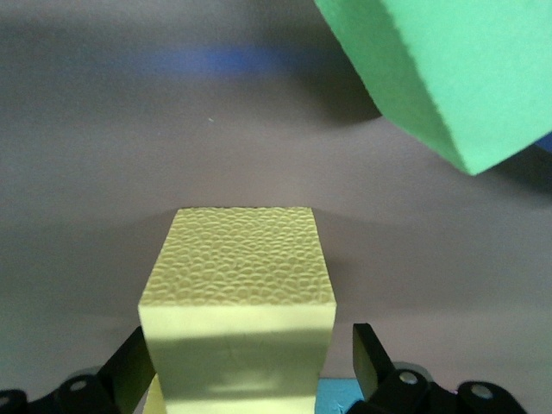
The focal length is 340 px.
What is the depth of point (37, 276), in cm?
16.6
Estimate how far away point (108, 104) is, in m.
0.124
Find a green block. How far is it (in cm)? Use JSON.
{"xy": [448, 69], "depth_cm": 6.7}
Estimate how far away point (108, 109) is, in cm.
12.5
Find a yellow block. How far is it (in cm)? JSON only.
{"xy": [237, 285], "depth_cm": 10.4}
